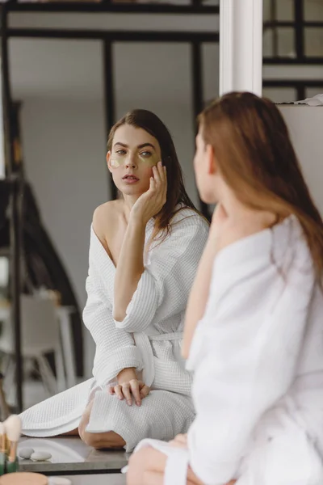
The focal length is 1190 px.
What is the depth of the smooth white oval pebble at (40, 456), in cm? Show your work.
Opposite edges: (30, 456), (51, 456)
Physical span ~ 5.1 cm
Apparent span = 51 - 30 = 21 px
Depth = focal length * physical span / apparent span = 1190 * 5.1 / 21 = 289.0 cm
